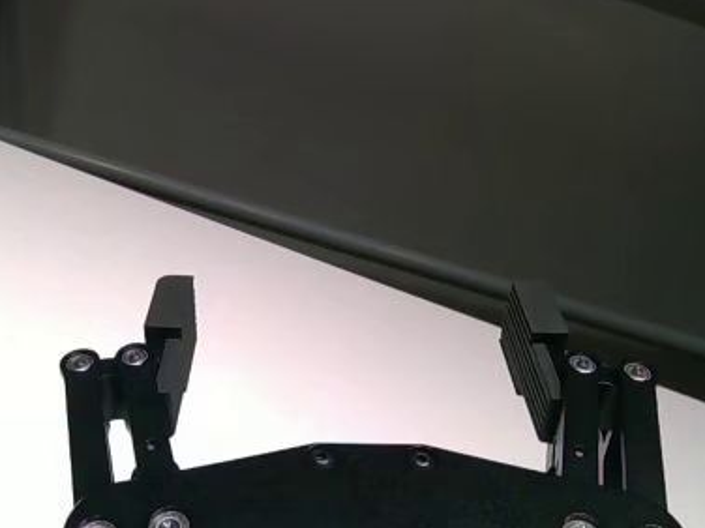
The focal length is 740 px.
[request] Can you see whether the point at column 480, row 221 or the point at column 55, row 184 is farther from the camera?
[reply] the point at column 480, row 221
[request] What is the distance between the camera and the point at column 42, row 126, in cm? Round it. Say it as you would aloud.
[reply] ninety-three centimetres
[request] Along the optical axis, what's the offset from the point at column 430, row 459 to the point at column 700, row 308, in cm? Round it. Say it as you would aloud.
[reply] ninety-two centimetres
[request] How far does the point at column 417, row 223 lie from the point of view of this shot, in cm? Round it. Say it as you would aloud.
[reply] ninety-nine centimetres
